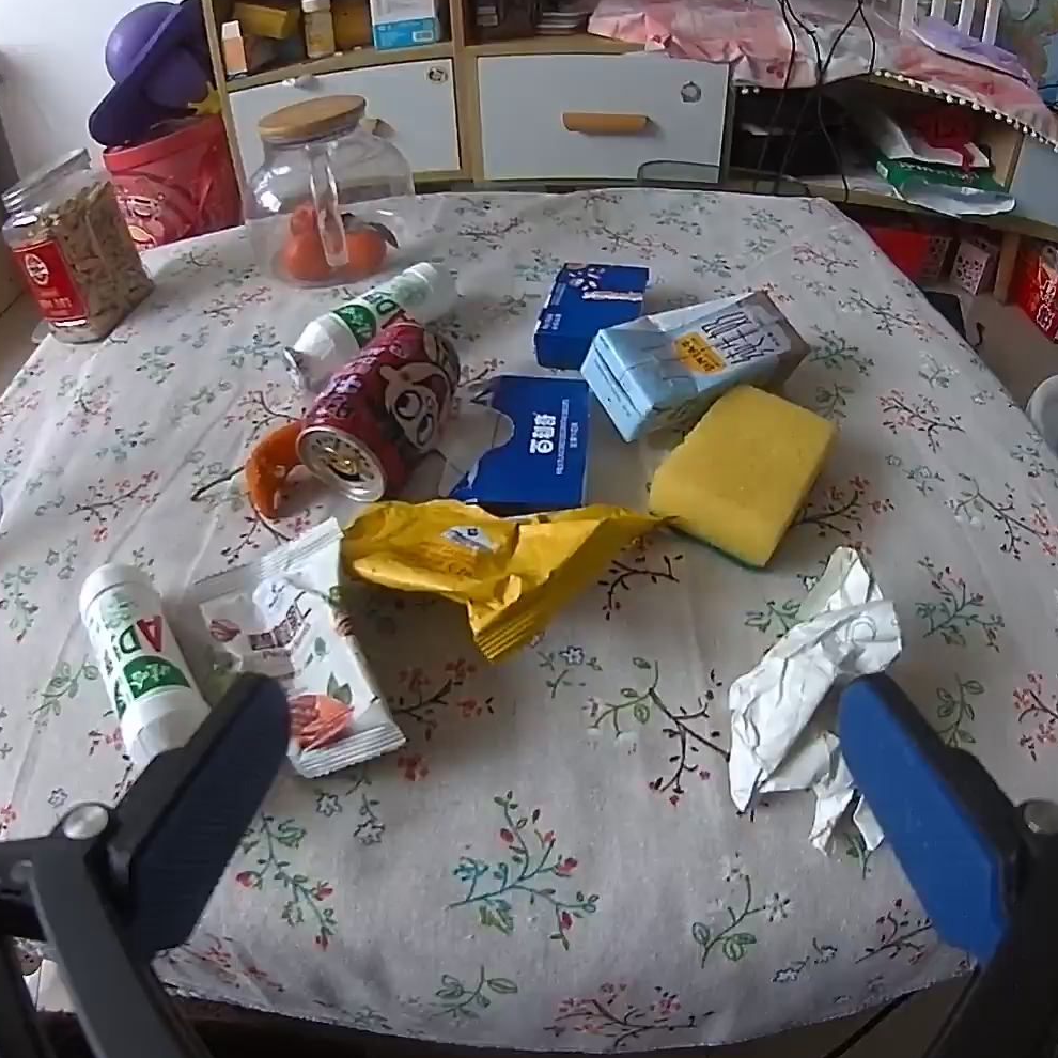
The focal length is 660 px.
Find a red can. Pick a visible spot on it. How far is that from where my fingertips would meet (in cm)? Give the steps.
Where the fingertips would meet: pixel (560, 666), depth ~ 13.1 cm
Red can: pixel (380, 409), depth ~ 28.7 cm
Ahead = object depth - fingertip depth = 28.7 - 13.1 = 15.6 cm
Right of the fingertips ~ -8.1 cm
Down from the fingertips ~ -7.3 cm
Distance = sqrt(ahead**2 + right**2 + down**2) = sqrt(15.6**2 + (-8.1)**2 + (-7.3)**2) = 19.0 cm
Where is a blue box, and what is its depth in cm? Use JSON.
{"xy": [594, 294], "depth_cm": 39.5}
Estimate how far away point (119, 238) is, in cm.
43.3
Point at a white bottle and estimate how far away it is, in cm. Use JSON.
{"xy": [422, 289], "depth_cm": 38.0}
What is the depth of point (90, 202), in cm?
38.8
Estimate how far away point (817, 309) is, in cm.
43.4
